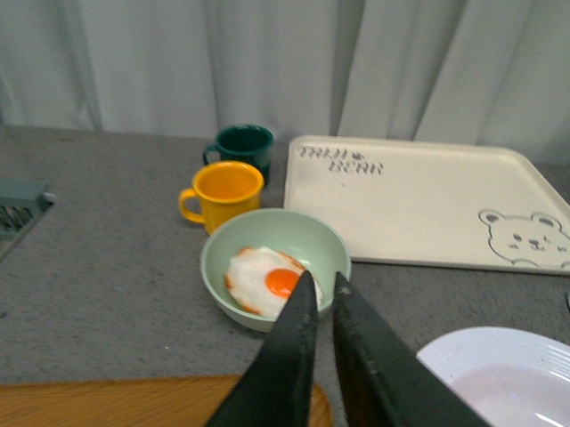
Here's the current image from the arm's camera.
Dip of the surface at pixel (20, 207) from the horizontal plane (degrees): 83 degrees
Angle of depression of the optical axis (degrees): 38 degrees
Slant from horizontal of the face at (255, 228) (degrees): 62 degrees
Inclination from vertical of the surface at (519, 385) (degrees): 47 degrees
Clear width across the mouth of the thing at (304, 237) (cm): 13 cm
